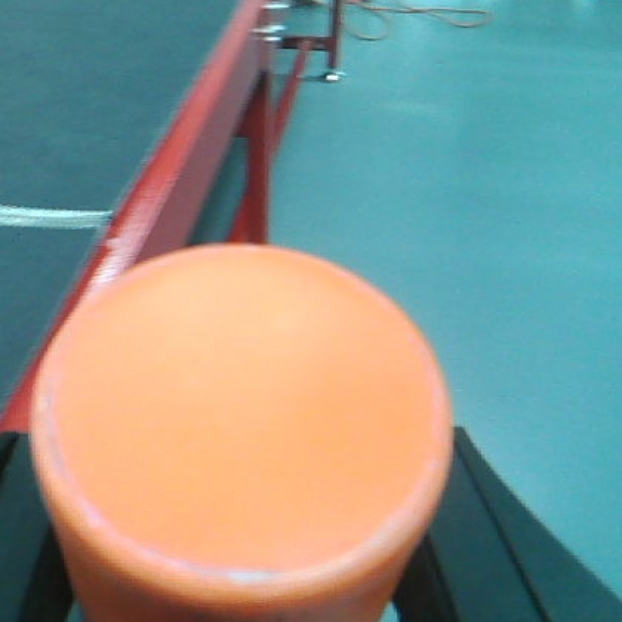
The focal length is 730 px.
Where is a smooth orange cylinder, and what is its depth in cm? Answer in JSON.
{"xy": [240, 406], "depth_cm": 8.7}
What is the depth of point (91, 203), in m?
0.724
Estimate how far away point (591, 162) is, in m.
2.033
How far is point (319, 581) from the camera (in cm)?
7.4
